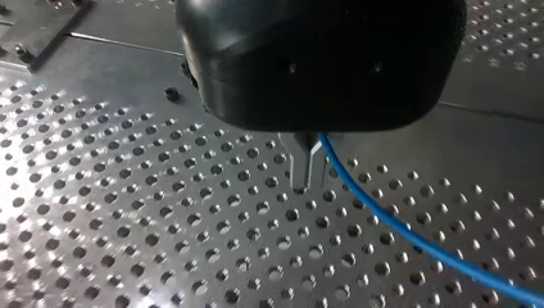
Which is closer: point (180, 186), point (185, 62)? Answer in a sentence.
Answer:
Comparing point (180, 186) with point (185, 62), the nearer to the camera is point (180, 186).
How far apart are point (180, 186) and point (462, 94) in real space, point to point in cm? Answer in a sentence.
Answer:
The Euclidean distance from point (180, 186) to point (462, 94) measures 21.9 centimetres.
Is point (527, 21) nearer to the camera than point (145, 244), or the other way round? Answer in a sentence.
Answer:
Comparing point (145, 244) with point (527, 21), the nearer to the camera is point (145, 244).
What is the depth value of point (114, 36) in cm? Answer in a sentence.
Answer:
The distance from the camera to point (114, 36) comes out to 35.0 centimetres.
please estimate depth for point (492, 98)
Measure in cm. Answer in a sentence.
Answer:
From where the picture was taken, point (492, 98) is about 29.3 centimetres away.
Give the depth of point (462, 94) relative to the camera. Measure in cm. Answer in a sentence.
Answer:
The distance between the lens and point (462, 94) is 29.6 centimetres.
